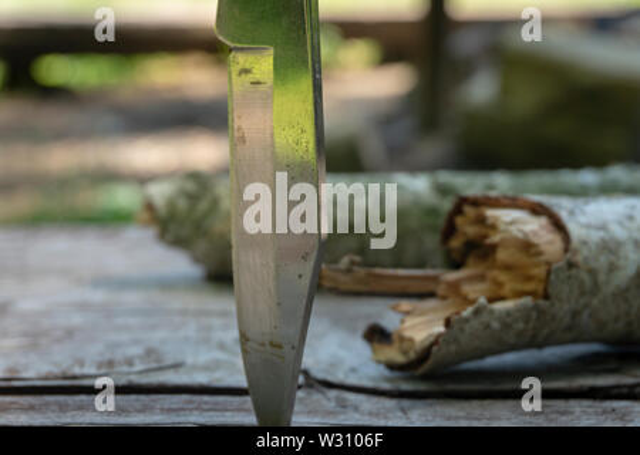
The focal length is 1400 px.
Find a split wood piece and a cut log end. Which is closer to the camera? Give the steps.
Split wood piece: pixel (379, 279), depth ≈ 50.4 cm
Cut log end: pixel (484, 273), depth ≈ 44.7 cm
Compare the depths: 44.7 < 50.4
Closer to the camera: cut log end
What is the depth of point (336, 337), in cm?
47.7
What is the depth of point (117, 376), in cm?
43.6
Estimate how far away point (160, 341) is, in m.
0.472
